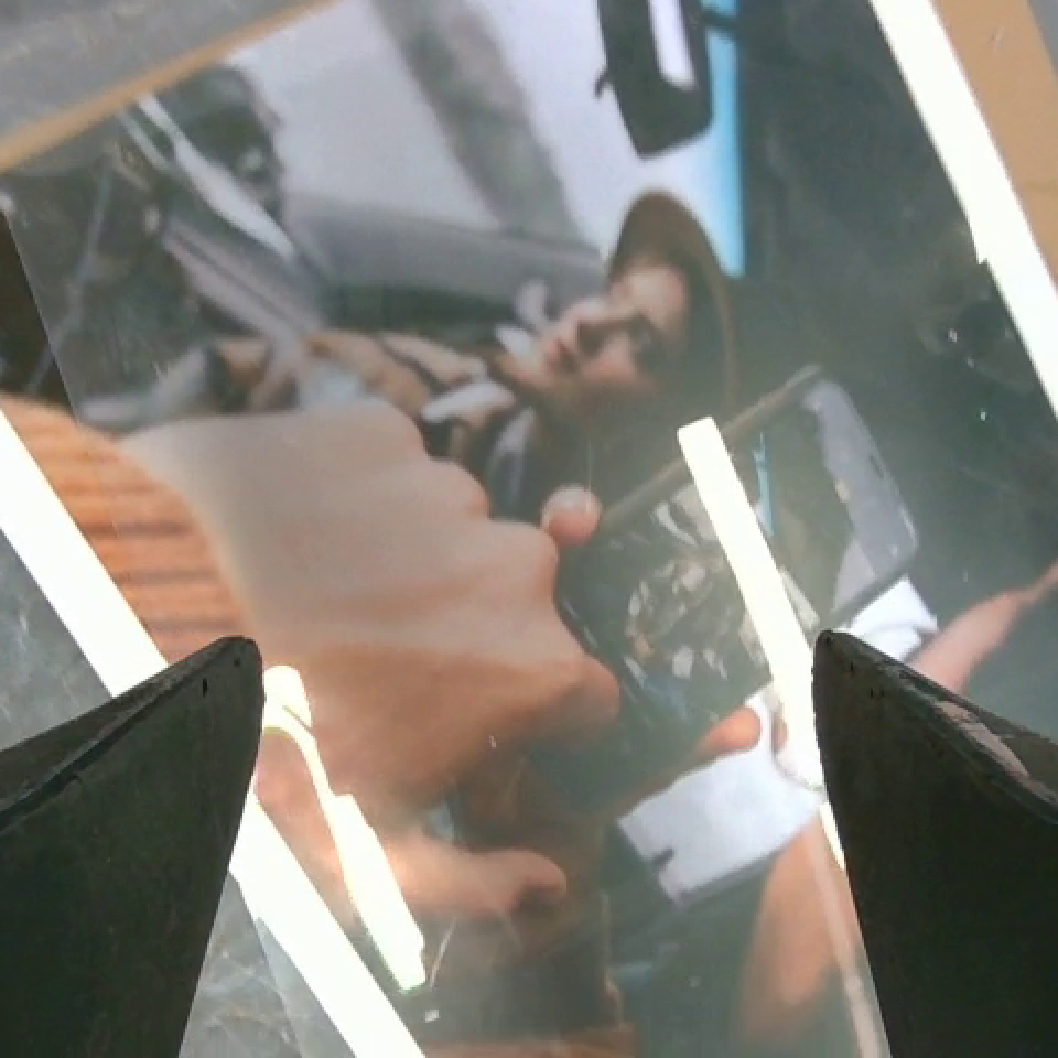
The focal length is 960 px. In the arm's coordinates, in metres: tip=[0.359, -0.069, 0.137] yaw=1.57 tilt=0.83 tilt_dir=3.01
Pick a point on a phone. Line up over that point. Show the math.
Phone: pixel (649, 600)
Spot straight below the gripper: (474, 571)
Gap right in the image ~ 0.051 m
Gap up in the image ~ -0.010 m
Image right, in the arm's axes = (cos(yaw), sin(yaw)) = (cos(1.57), sin(1.57)) = (0.001, 1.000)
Image up, in the arm's axes = (-sin(yaw), cos(yaw)) = (-1.000, 0.001)
Move = gap right * image right + gap up * image up = 0.051 * (0.001, 1.000) + (-0.010) * (-1.000, 0.001) = (0.010, 0.051) m
Target = tip + move = (0.359, -0.069) + (0.010, 0.051) = (0.369, -0.018) m
Distance to move = sqrt(0.010**2 + 0.051**2) = 0.052 m
Lined up before the move (within 0.02 m)? 0.052 >= 0.02, so no
